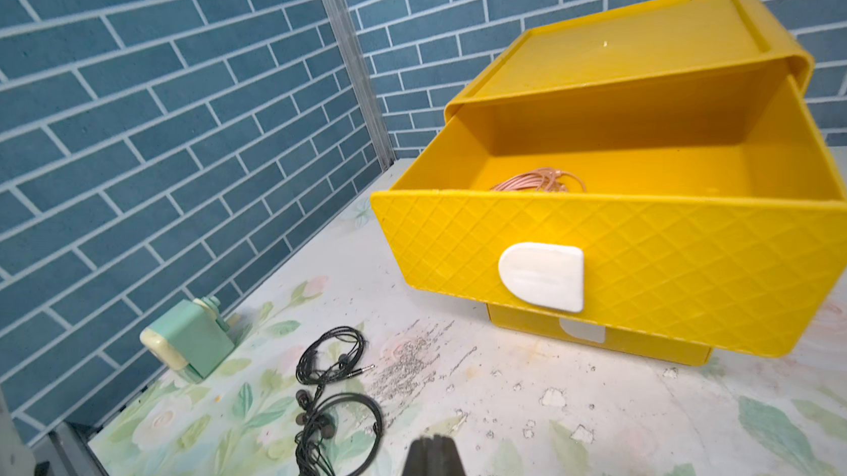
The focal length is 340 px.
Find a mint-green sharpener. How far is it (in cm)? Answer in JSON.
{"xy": [187, 336], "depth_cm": 41.2}
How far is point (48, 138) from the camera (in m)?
0.410
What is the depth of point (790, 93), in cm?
16.2
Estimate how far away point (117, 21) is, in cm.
44.9
